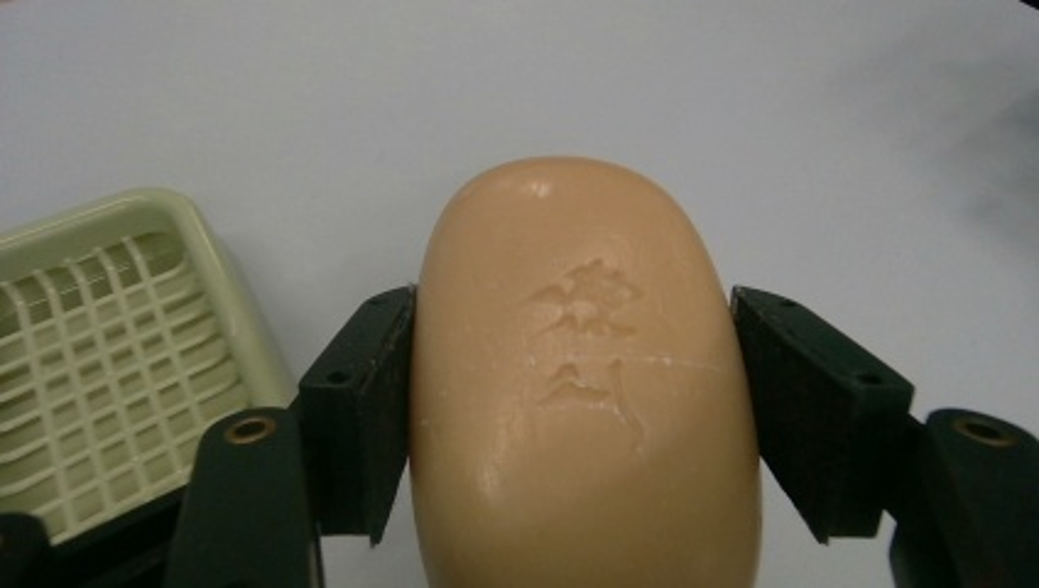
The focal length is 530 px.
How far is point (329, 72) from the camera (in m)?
0.26
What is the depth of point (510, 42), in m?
0.28
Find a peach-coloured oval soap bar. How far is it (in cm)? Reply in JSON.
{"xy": [586, 447], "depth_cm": 7.1}
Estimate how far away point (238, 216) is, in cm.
21.0
